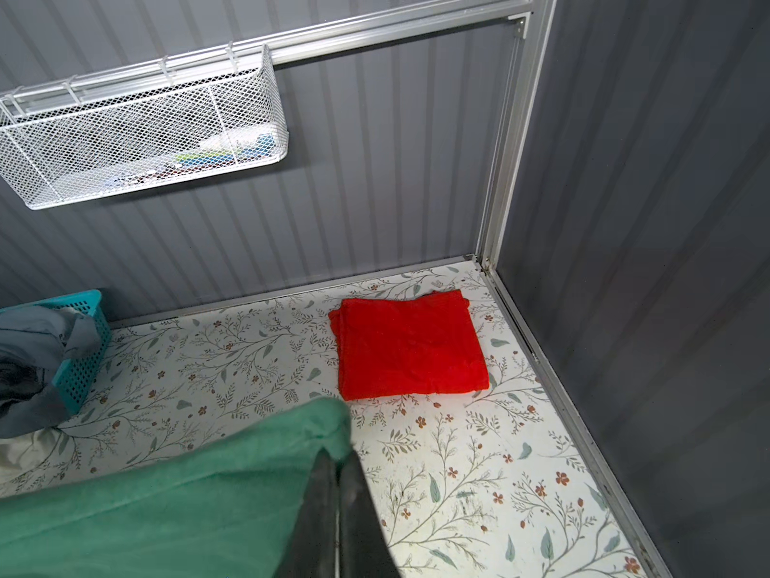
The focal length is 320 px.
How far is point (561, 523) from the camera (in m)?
0.42
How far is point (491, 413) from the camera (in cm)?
52.1
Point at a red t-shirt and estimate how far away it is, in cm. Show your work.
Location: (409, 345)
Opposite edges: (337, 352), (479, 340)
Size in the image = √((479 - 337)² + (352 - 340)²) = 143 px
True size ≈ 25.3 cm
Distance from the camera = focal length · true size / size in the image = 320 · 25.3 / 143 = 56.6 cm
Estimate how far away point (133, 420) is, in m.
0.62
